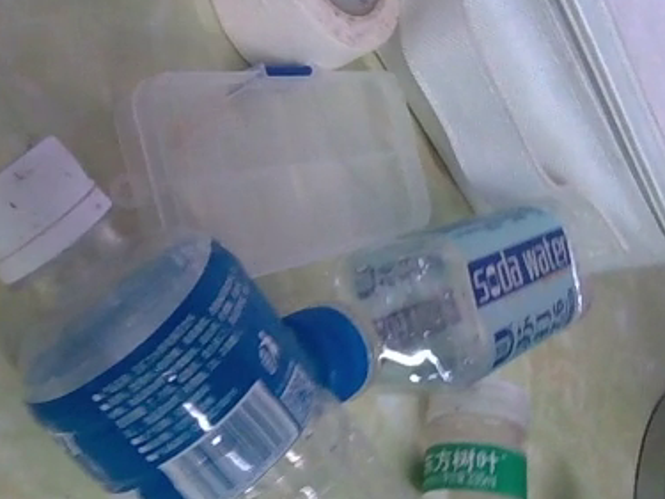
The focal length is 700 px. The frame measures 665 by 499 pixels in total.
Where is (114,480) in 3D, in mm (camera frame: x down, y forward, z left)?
(53, 153, 50)

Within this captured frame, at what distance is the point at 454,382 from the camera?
23.6cm

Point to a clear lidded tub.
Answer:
(272,164)

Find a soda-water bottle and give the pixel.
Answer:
(476, 295)

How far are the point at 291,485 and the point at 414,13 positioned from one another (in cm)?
19.5

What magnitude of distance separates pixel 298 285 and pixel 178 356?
0.393 feet

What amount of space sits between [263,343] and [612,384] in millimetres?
350

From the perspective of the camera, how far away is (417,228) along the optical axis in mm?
299

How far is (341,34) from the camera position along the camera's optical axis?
0.249 metres

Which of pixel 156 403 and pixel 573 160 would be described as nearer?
pixel 156 403

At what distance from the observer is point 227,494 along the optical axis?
0.154m

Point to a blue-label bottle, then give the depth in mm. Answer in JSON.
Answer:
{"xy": [164, 414], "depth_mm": 144}

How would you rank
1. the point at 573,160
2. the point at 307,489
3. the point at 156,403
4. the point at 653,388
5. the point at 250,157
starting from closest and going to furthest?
1. the point at 156,403
2. the point at 307,489
3. the point at 250,157
4. the point at 573,160
5. the point at 653,388

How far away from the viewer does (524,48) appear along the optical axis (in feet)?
0.924

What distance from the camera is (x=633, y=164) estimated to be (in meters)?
0.297

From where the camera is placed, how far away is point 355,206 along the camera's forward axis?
26.7 cm

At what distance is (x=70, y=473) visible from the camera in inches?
7.19

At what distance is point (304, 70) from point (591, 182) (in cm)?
13.5

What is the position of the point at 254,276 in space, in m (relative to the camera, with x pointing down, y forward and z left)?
(0.009, 0.228, 0.026)

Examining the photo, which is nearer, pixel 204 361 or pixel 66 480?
pixel 204 361
